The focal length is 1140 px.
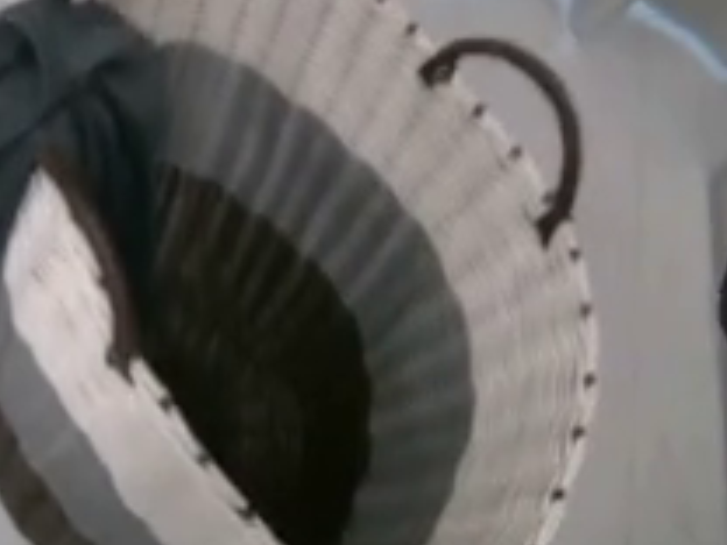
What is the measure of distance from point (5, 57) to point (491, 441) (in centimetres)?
41.4

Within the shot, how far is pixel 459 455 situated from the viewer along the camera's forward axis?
824 millimetres

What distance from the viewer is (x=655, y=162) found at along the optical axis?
1.498 metres

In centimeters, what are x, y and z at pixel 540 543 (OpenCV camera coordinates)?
(9.8, 15.6, 67.0)

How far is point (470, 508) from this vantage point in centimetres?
77.3

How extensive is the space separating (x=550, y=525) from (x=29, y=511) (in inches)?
17.90

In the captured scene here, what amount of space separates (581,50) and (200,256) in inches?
27.24

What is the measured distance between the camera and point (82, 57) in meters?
0.588

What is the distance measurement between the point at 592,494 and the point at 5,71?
85.1 cm

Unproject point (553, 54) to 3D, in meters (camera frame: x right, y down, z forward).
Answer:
(0.241, -0.286, 1.509)

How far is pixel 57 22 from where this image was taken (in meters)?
0.582

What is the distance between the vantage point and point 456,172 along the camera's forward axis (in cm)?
81.4

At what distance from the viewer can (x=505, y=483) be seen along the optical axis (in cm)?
74.9

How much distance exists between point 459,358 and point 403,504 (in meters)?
0.118

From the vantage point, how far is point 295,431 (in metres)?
1.028

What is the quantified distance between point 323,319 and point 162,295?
0.167m

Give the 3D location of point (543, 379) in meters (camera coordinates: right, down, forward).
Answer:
(0.114, 0.070, 0.764)

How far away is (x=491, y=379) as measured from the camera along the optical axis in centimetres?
82.5
